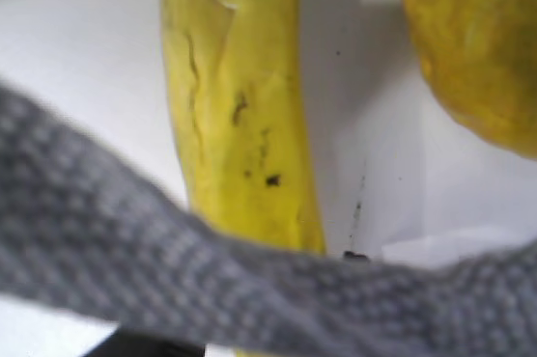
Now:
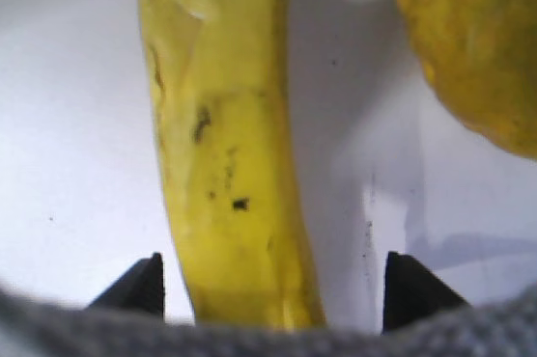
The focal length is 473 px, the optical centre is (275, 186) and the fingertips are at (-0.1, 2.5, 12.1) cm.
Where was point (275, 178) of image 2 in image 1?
[302, 158]
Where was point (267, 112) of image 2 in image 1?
[293, 96]
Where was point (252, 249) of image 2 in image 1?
[282, 221]
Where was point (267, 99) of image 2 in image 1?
[293, 85]
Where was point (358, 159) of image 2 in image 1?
[358, 146]
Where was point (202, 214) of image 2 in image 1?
[238, 192]
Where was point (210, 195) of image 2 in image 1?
[245, 174]
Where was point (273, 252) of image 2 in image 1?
[301, 222]
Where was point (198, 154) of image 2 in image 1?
[235, 136]
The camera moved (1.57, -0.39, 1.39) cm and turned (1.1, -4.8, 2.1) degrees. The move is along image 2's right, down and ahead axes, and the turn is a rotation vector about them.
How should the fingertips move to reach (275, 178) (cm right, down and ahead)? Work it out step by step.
In image 1: (302, 158)
Lens distortion: small
Without the rotation = (302, 158) rotated by (-1.1, 4.8, -2.1) degrees = (341, 165)
Shift in x = 341 - 275 = 66 px
Pixels from centre = 341 - 275 = 66 px
Depth = (focal length * move right - pixels from centre * move ahead) / shift = (473 * 1.57 - 66 * 1.39) / 66 = (742.61 - 91.74) / 66 = 650.87 / 66 = 9.9 cm
Right of the camera = (x - centre x) * depth / focal length = (275 - 275) * 9.9 / 473 = 0.0 cm
Down from the camera = (y - centre y) * depth / focal length = (178 - 186) * 9.9 / 473 = -0.2 cm
From the fingertips = (right, down, depth) - fingertips = (0.0, -0.2, 9.9) - (-0.1, 2.5, 12.1) = (0.1, -2.7, -2.2) cm
Is that point where the fingertips would close? no
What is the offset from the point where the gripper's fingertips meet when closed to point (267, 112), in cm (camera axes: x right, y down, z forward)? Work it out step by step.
In image 1: (293, 96)
Lens distortion: small
Without the rotation = (293, 96) rotated by (-1.1, 4.8, -2.1) degrees = (330, 104)
Shift in x = 330 - 267 = 63 px
Pixels from centre = 330 - 275 = 55 px
Depth = (focal length * move right - pixels from centre * move ahead) / shift = (473 * 1.57 - 55 * 1.39) / 63 = (742.61 - 76.45) / 63 = 666.16 / 63 = 10.6 cm
Right of the camera = (x - centre x) * depth / focal length = (267 - 275) * 10.6 / 473 = -0.2 cm
Down from the camera = (y - centre y) * depth / focal length = (112 - 186) * 10.6 / 473 = -1.7 cm
From the fingertips = (right, down, depth) - fingertips = (-0.2, -1.7, 10.6) - (-0.1, 2.5, 12.1) = (-0.1, -4.2, -1.5) cm
Is that point where the fingertips would close? no
